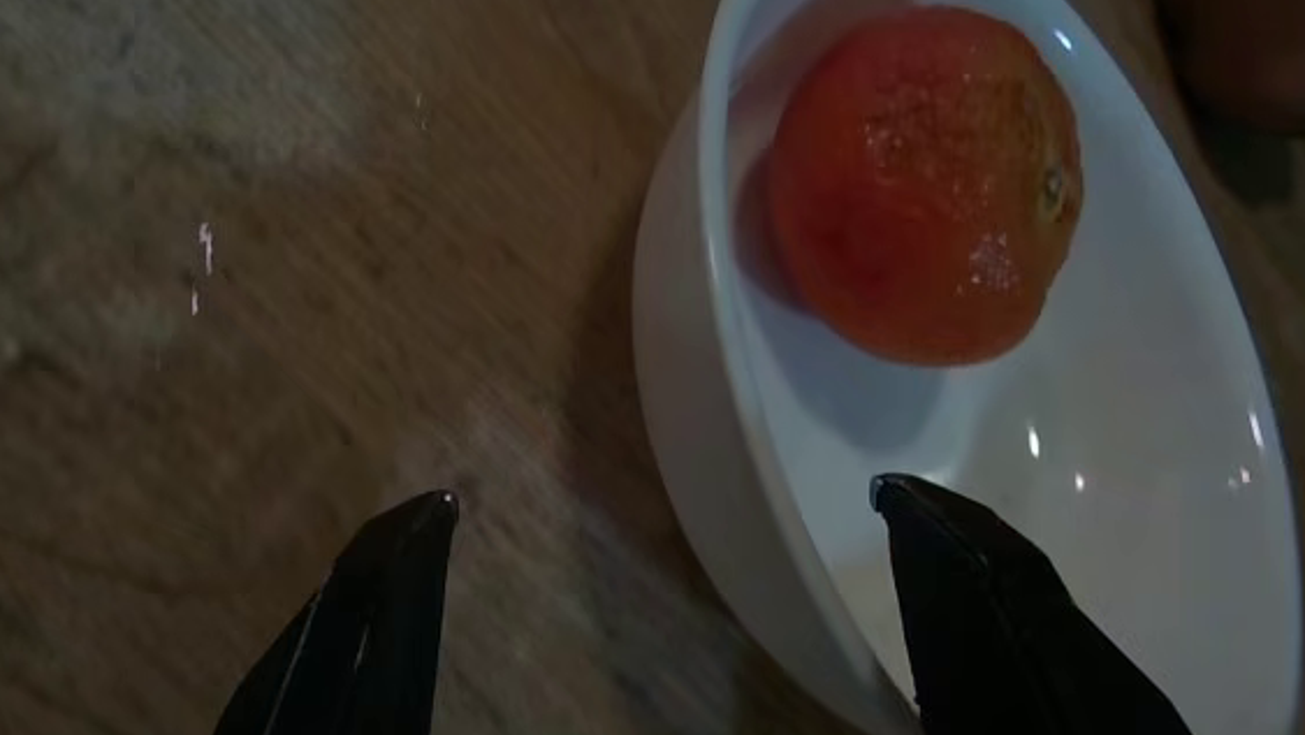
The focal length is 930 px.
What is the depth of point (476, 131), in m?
0.144
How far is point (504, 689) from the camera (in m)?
0.125
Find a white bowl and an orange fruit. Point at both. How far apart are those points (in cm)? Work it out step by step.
White bowl: at (766, 566), depth: about 11.1 cm
Orange fruit: at (926, 177), depth: about 14.5 cm
Gap across the image: about 6.1 cm
Depth gap = 14.5 - 11.1 = 3.4 cm
Distance = sqrt(gap across the image^2 + depth gap^2) = sqrt(6.1^2 + 3.4^2) = 7.0 cm
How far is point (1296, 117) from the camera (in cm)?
33.6
